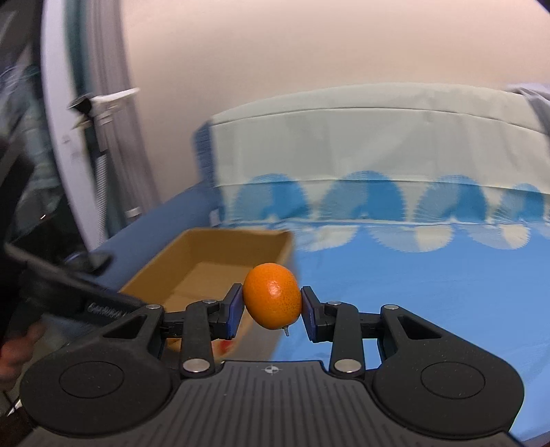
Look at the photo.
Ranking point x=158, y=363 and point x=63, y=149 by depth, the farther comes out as point x=63, y=149.
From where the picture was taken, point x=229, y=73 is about 858 millimeters away.
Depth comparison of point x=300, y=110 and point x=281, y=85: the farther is point x=281, y=85.
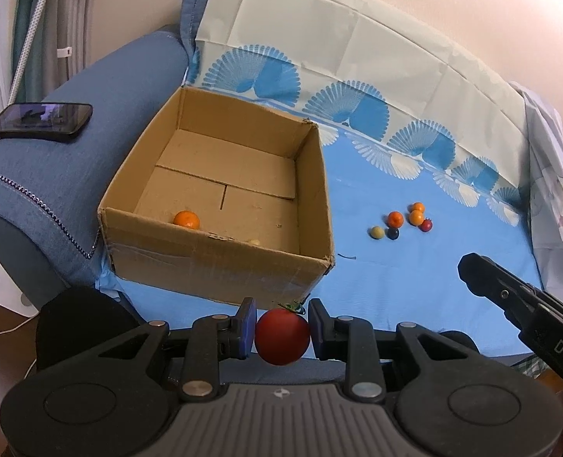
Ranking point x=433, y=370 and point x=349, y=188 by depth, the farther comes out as point x=349, y=188.
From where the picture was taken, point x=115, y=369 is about 60 millimeters away.
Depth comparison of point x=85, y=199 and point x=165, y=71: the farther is point x=165, y=71.
